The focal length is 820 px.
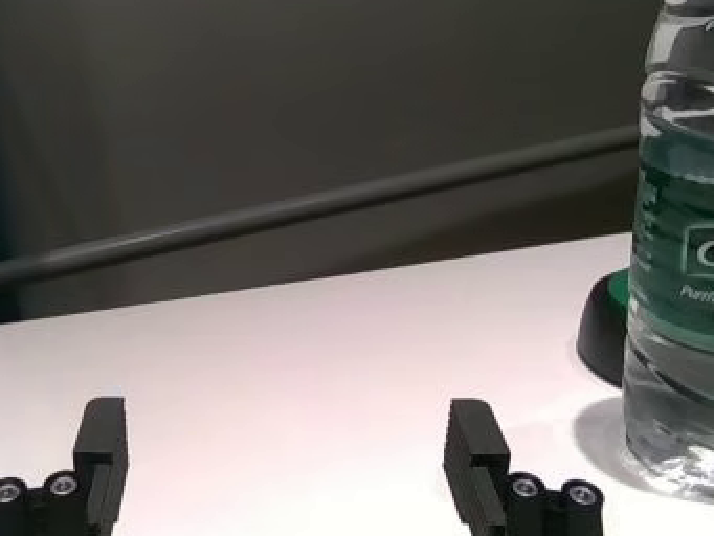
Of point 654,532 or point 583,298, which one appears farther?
point 583,298

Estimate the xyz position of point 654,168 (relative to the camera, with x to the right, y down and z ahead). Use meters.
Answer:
(0.100, -0.034, 0.292)

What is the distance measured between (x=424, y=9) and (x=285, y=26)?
0.533 feet

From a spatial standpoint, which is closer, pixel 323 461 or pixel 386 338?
pixel 323 461

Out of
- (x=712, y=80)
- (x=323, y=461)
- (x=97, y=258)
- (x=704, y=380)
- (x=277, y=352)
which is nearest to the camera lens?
(x=712, y=80)

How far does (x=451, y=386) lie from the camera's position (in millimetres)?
396

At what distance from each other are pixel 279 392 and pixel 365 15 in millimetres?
607

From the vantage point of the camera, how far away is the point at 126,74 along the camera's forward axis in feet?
2.707

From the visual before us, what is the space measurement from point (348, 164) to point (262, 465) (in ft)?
2.121

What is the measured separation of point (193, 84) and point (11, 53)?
191 mm

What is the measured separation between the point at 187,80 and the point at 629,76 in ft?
1.821

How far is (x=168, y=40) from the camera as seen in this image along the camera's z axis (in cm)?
82.8

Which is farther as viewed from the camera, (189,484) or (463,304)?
(463,304)

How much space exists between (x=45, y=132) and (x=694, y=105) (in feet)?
2.297

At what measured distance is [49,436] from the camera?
36.9cm

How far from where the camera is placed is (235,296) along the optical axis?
0.497 meters

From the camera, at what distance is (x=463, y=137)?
39.42 inches

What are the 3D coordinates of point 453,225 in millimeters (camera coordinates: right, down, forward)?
(117, -55, 1050)

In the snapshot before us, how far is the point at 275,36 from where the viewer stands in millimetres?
869

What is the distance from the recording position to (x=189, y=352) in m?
0.436

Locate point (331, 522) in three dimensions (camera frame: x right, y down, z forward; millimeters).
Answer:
(-10, 94, 314)

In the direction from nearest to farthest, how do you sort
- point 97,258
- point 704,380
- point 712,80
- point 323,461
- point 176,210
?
point 712,80
point 704,380
point 323,461
point 97,258
point 176,210

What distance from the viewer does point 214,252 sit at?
94.3 cm
